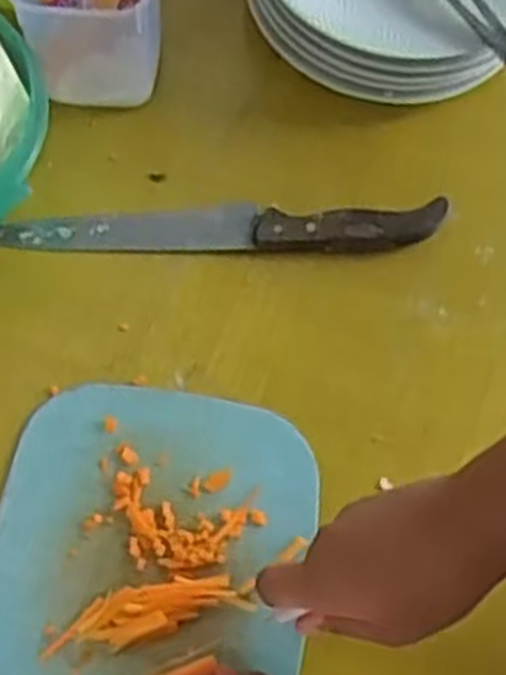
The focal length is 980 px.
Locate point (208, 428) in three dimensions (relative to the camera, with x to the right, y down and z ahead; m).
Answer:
(-0.027, 0.055, 0.590)

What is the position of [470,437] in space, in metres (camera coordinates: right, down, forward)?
(0.132, 0.061, 0.601)

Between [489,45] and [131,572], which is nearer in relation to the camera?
[131,572]

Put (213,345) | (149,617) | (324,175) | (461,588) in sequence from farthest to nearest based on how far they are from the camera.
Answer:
(324,175)
(213,345)
(149,617)
(461,588)

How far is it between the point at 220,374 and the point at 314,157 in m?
0.175

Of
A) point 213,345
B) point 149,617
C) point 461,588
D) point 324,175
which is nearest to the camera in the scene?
point 461,588

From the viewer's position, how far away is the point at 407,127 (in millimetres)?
670

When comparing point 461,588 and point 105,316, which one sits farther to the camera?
point 105,316

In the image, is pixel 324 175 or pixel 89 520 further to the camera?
pixel 324 175

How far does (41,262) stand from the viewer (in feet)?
2.090

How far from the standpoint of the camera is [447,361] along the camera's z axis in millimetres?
621

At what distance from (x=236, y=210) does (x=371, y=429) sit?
0.171 m

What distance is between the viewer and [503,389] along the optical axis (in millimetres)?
619

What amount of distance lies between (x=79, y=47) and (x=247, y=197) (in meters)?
0.166

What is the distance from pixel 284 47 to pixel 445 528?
0.362 meters

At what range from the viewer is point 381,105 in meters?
0.680

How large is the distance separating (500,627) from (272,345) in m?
0.210

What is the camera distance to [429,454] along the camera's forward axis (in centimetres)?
59.6

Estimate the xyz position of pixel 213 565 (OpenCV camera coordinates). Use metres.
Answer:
(-0.023, 0.130, 0.553)

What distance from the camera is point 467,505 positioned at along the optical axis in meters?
0.470

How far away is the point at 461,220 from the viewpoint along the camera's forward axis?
0.655 meters

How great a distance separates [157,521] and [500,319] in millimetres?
256

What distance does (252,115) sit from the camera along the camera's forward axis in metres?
0.690
